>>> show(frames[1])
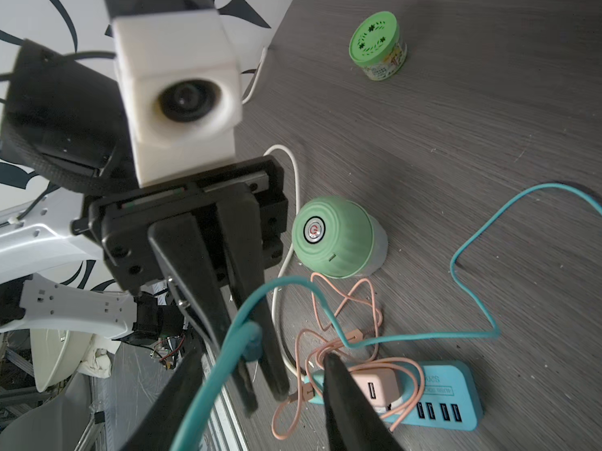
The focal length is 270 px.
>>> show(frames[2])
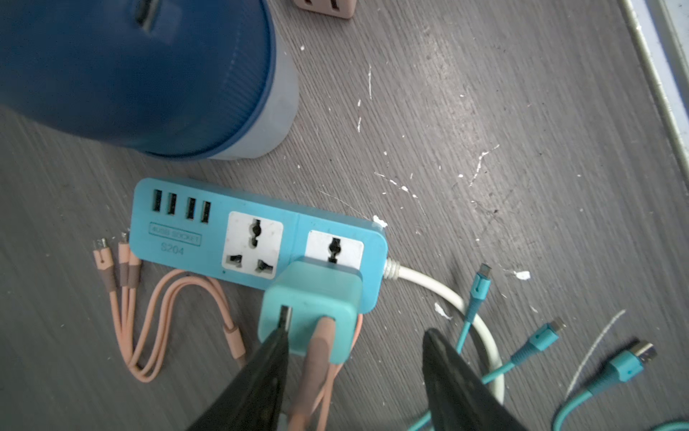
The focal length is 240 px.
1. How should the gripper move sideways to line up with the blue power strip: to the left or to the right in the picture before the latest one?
Right
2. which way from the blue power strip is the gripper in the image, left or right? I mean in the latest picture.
Right
